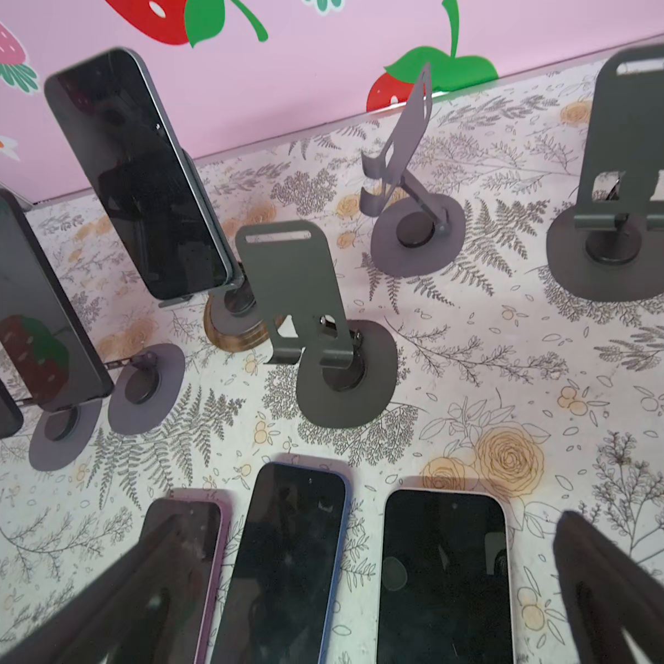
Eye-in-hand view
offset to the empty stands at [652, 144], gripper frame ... right: 14.4 centimetres; up: 7.9 centimetres; forward: 14.4 centimetres
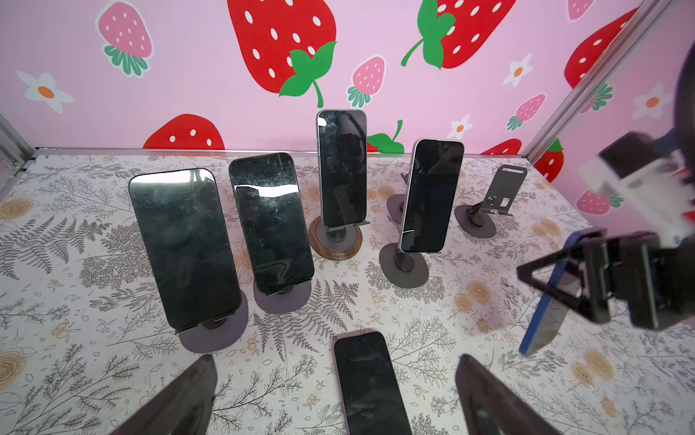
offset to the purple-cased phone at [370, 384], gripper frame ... right: 4.2 centimetres; down: 19.9 centimetres; forward: 12.1 centimetres
